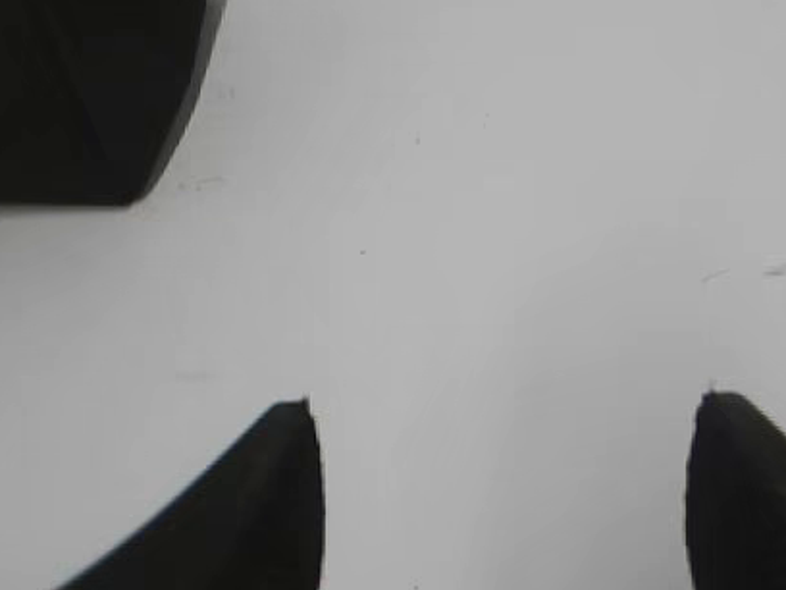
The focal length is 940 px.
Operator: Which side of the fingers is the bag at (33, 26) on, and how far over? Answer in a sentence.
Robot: I'd say 16.5 cm to the left.
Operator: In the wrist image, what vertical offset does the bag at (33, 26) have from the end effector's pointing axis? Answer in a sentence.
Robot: It's 1.5 cm up.
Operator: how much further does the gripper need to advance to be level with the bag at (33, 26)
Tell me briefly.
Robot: 25.2 cm.
